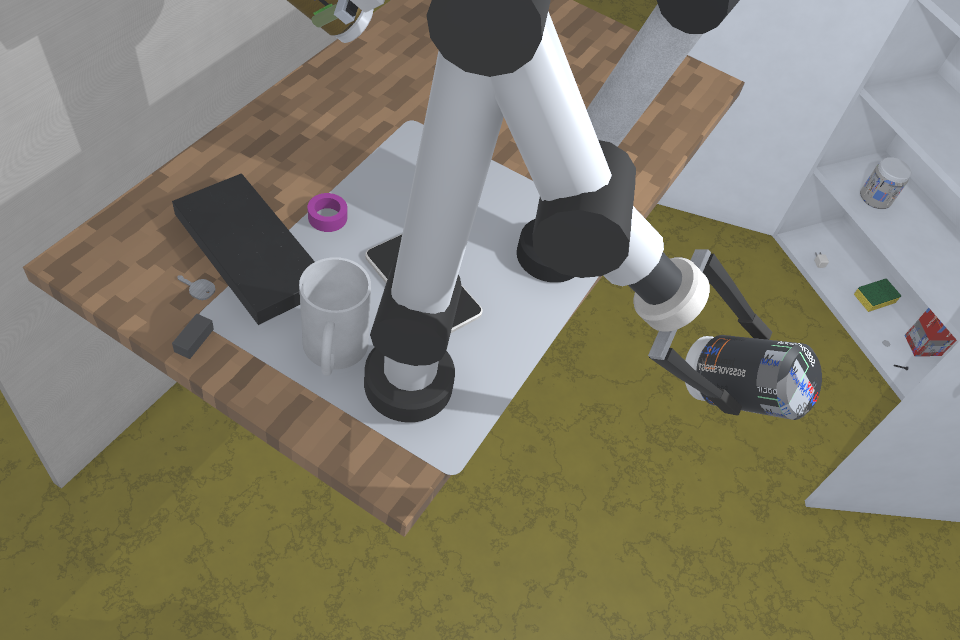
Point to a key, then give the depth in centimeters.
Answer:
[199,288], 101.6 centimeters

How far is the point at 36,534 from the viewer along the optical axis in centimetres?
164.0

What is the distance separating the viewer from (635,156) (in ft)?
4.115

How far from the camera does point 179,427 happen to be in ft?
5.929

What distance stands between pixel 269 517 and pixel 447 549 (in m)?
0.352

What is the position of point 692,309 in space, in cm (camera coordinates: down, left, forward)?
(-0.9, -17.9, 74.4)

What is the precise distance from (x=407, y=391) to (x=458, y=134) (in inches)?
14.18

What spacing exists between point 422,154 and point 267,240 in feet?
1.357

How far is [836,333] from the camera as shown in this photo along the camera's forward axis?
218.7 centimetres

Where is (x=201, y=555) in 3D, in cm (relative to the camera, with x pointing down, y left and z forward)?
(44.2, 52.3, 165.6)

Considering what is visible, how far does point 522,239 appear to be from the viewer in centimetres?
108.4

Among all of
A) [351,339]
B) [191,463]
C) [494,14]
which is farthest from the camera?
[191,463]

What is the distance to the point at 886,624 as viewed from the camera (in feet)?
5.732

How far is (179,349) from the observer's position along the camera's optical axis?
0.953 metres

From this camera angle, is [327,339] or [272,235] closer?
[327,339]

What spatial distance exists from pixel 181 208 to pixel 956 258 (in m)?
1.745

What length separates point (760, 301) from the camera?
7.278 ft

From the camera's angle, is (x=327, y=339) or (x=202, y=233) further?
(x=202, y=233)
